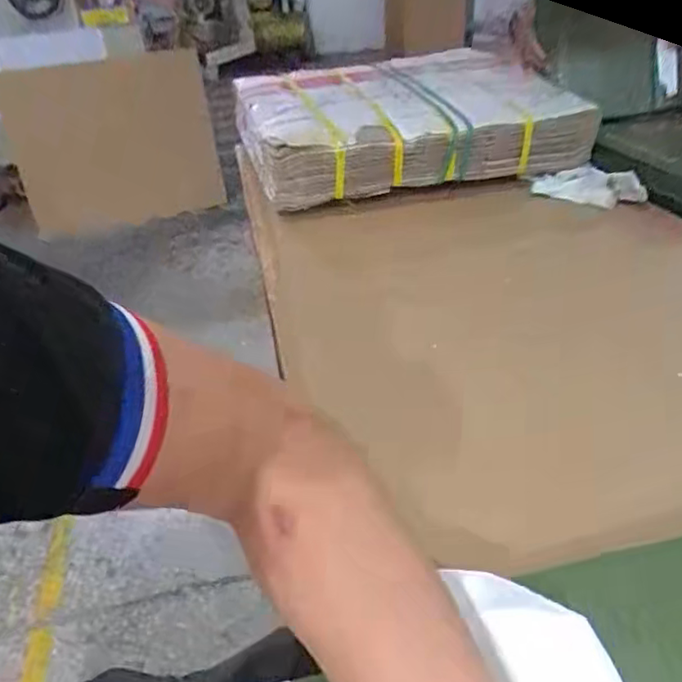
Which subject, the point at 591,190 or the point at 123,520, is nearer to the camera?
the point at 591,190

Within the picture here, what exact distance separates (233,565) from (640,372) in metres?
0.87

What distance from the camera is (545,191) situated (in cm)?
90.1

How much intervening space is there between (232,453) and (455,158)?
71.2 centimetres

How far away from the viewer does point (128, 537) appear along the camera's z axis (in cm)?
139.0

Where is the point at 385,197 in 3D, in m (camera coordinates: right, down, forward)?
(0.067, -0.215, 0.922)

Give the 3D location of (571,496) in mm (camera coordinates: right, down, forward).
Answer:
(451, 305, 1206)

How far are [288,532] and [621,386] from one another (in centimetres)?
95.1

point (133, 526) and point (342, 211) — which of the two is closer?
point (342, 211)

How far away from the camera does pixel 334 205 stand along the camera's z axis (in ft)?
3.10

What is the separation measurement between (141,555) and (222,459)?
4.014 feet

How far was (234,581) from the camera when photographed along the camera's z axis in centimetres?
124.9

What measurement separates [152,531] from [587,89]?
4.040 ft

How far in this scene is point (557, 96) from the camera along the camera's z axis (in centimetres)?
84.0

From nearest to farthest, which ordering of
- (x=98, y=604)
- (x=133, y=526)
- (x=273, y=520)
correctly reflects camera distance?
(x=273, y=520) → (x=98, y=604) → (x=133, y=526)

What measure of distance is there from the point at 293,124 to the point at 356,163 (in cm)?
16.6

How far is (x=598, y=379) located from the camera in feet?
3.56

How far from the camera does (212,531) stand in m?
1.33

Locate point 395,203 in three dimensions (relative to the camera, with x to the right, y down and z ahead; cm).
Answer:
(8.2, -20.7, 92.3)

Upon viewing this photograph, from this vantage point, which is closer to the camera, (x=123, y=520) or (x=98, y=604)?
(x=98, y=604)

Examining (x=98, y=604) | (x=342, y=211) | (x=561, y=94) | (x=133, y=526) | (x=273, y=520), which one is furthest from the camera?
(x=133, y=526)

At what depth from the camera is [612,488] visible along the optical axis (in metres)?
1.15

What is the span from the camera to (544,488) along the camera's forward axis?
1.24 m
